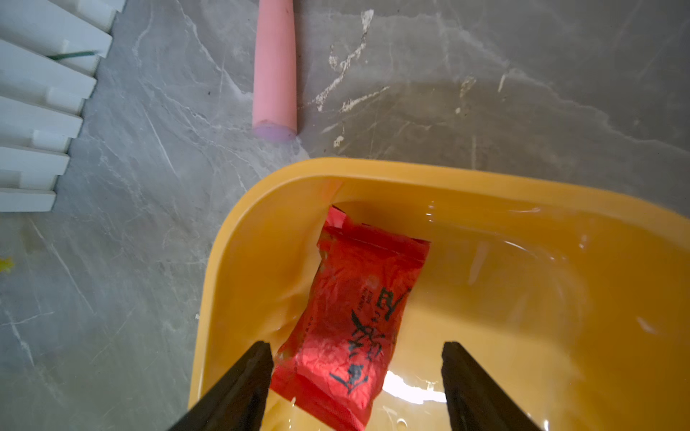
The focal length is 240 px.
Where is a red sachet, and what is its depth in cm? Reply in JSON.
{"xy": [334, 356], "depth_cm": 11.5}
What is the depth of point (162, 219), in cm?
19.6
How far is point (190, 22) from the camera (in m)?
0.187
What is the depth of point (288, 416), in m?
0.159
